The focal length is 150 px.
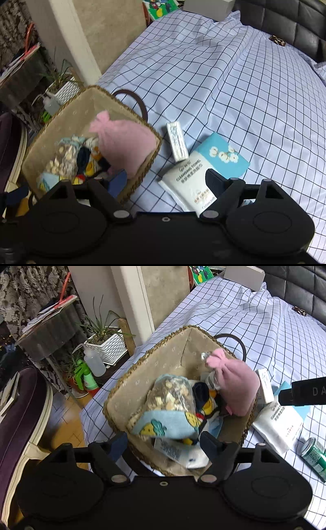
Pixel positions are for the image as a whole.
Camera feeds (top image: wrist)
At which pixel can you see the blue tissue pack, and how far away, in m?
(228,160), 0.267 m

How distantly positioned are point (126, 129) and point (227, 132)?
9.20 inches

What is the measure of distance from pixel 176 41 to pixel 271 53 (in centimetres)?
41.7

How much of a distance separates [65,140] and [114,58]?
46.5 centimetres

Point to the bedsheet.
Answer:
(224,81)

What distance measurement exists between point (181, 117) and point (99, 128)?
18.1 cm

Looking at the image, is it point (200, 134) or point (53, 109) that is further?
point (53, 109)

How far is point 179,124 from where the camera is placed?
28.1 cm

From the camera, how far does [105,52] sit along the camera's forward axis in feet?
1.648

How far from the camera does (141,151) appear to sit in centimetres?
23.2

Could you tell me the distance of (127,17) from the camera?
1.606 feet

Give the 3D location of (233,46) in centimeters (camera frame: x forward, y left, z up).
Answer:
(41.7, -22.3, 29.5)

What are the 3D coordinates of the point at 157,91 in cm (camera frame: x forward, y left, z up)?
(36.3, 2.4, 10.3)

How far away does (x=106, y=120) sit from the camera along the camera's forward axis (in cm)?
22.9

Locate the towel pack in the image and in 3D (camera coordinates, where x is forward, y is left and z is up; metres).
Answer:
(187, 182), at (0.255, -0.036, -0.086)

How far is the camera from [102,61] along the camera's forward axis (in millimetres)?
508

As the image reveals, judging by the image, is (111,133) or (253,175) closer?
(111,133)

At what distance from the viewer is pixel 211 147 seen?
0.920ft

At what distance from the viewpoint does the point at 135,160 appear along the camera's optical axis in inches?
9.05
